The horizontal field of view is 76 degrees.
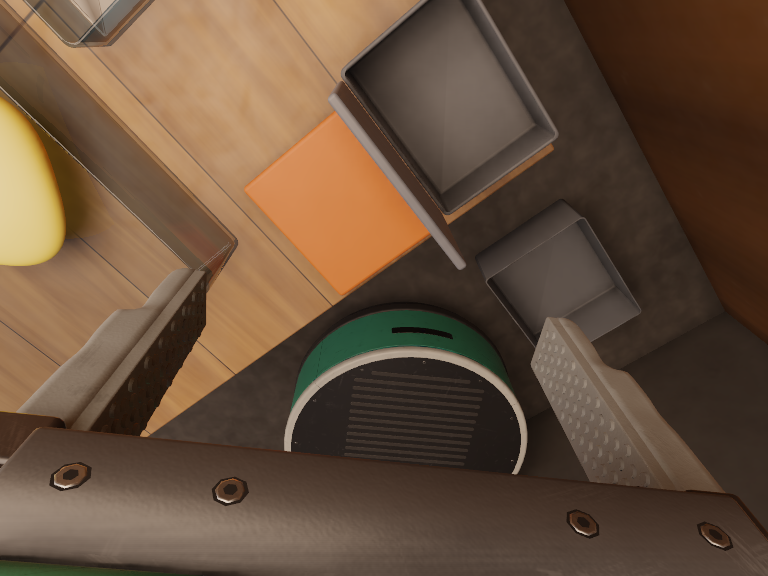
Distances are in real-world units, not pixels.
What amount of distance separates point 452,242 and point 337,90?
0.106 m

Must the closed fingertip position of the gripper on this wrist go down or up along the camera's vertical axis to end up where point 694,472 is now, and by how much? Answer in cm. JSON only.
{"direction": "down", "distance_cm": 2.8}

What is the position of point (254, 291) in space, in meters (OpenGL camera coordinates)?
(-0.121, -0.003, -0.463)

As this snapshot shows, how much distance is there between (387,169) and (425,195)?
0.270 ft

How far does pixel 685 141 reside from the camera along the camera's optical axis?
0.885 m

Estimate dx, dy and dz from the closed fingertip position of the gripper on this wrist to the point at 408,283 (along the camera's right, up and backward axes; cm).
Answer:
(6.5, 2.2, -110.3)

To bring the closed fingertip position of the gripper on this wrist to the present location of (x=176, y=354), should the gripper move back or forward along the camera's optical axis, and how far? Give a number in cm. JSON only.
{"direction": "back", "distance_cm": 3.1}

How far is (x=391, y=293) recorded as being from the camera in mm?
1280

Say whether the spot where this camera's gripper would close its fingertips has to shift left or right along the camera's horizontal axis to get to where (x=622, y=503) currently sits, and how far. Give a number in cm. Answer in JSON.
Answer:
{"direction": "right", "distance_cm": 3.9}

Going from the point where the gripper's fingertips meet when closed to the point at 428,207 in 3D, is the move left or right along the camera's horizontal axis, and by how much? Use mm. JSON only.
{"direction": "right", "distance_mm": 29}

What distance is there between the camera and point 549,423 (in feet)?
4.654

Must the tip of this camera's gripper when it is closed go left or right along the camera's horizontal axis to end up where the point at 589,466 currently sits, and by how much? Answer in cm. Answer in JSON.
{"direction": "right", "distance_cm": 5.5}

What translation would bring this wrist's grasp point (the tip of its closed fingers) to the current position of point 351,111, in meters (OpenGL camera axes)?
(-0.014, 0.101, -0.088)

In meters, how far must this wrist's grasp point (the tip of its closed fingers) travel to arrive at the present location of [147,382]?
0.073

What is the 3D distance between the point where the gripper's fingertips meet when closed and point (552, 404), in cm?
6.1

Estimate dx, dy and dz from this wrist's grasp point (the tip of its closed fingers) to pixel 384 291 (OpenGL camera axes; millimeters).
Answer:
(3, 2, -1112)

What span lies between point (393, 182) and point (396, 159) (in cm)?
5.5

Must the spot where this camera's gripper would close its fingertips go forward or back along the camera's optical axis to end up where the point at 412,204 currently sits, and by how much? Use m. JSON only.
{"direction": "forward", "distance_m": 0.105}

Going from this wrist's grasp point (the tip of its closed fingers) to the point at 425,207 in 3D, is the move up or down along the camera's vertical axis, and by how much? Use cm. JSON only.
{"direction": "up", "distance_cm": 5.6}

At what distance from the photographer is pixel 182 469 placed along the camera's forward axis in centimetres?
6.9
